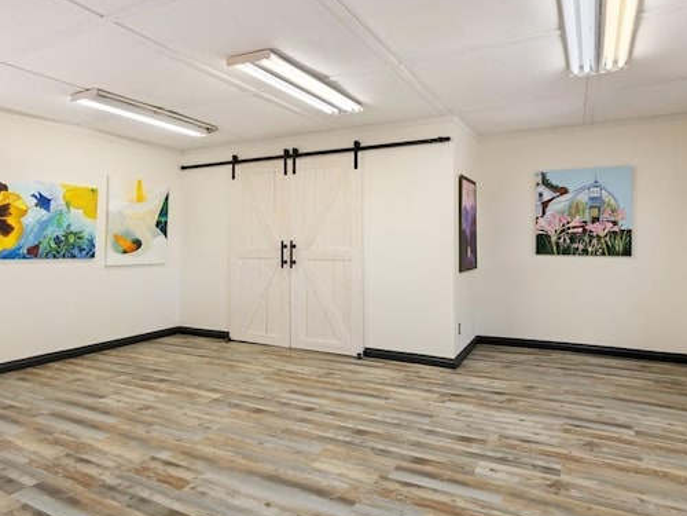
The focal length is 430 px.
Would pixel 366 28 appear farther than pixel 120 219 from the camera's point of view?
No

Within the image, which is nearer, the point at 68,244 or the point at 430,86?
the point at 430,86

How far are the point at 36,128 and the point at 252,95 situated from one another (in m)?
2.56

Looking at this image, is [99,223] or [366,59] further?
[99,223]

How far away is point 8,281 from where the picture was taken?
465 cm

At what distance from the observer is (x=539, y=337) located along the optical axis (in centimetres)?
513

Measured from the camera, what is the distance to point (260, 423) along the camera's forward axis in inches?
126

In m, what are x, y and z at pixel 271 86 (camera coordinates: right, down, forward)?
(-0.60, -1.44, 3.67)

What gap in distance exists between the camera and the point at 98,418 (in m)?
3.36

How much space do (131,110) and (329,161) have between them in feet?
6.83

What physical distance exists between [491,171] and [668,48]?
8.51 ft

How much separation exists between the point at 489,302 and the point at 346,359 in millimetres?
1982

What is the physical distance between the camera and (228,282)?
237 inches

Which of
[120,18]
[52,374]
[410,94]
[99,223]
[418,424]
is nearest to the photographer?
[120,18]

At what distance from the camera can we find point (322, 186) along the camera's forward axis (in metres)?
5.25

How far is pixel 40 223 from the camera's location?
4.85 m

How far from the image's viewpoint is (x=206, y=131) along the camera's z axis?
514cm

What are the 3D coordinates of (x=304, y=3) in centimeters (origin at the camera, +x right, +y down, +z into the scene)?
(-21, -140, 239)

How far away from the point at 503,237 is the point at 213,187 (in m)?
3.96

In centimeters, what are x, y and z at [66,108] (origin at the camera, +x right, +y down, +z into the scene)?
(-268, -146, 440)

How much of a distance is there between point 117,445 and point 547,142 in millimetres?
5125

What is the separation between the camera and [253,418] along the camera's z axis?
3.29 m

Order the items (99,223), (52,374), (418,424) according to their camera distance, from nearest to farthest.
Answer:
1. (418,424)
2. (52,374)
3. (99,223)
